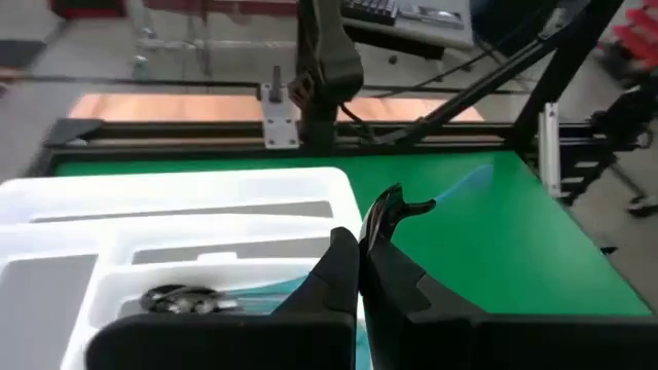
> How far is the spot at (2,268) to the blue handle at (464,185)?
Around 58 centimetres.
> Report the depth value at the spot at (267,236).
Around 40 centimetres.
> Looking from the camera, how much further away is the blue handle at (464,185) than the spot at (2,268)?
Around 19 centimetres.
